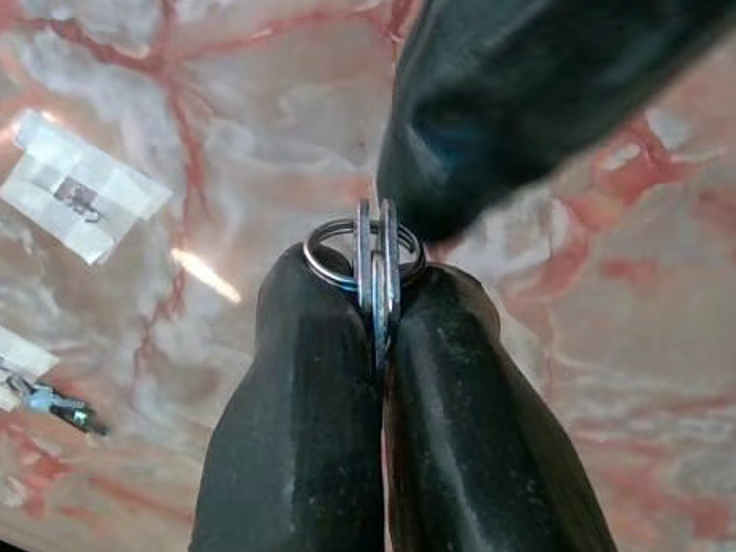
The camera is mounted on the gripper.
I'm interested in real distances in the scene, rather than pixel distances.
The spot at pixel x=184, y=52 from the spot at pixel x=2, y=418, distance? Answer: 429 millimetres
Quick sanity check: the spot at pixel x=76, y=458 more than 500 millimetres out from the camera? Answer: yep
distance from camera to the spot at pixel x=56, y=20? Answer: 381 millimetres
